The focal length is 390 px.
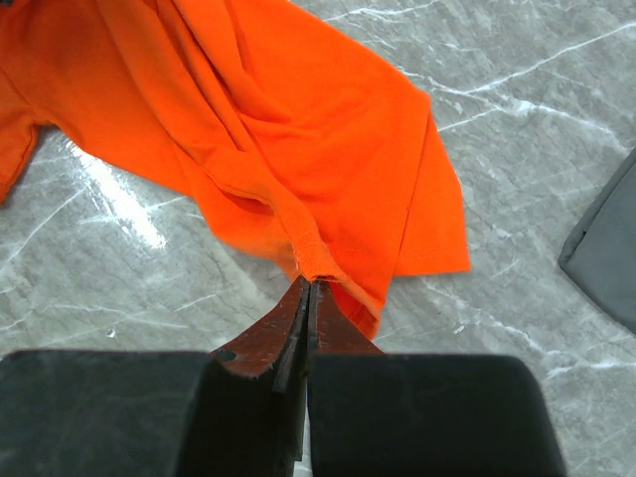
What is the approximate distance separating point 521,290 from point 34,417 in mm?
336

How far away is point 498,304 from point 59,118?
14.02 inches

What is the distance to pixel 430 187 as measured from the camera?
0.962 feet

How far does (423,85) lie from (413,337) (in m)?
0.20

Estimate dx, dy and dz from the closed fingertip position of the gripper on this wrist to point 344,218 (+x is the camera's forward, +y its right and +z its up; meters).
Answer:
(0.135, 0.019, 0.032)

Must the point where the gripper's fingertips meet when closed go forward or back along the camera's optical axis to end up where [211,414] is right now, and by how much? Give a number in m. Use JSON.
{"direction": "back", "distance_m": 0.114}

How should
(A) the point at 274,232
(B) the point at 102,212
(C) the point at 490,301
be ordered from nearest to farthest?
(A) the point at 274,232 → (B) the point at 102,212 → (C) the point at 490,301

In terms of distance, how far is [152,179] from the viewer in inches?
11.05

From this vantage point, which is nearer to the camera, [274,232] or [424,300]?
[274,232]

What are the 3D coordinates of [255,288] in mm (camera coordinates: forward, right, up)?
(292, -52, -39)

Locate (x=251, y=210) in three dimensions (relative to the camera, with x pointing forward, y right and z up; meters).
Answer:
(0.275, -0.052, 0.019)

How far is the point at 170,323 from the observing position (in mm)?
285

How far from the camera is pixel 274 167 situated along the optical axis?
28.4 centimetres

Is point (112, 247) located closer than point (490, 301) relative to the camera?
Yes

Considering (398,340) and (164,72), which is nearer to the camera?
(164,72)

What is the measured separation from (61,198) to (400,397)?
319 millimetres

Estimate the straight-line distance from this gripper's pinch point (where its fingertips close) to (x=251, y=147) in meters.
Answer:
0.16

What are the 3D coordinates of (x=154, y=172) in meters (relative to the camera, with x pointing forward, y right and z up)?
(0.280, -0.123, 0.046)

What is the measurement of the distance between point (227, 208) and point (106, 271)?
0.329 feet

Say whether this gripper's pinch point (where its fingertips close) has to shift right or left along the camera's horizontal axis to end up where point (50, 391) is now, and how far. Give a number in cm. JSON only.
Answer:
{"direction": "left", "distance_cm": 1.8}

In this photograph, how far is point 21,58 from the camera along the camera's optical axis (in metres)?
0.27

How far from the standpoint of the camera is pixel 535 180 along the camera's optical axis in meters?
0.32

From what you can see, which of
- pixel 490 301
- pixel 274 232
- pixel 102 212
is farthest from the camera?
pixel 490 301

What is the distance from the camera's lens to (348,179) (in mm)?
287

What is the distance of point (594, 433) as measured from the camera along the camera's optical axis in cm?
31.9

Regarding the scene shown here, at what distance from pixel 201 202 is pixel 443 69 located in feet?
0.70

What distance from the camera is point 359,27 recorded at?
0.990ft
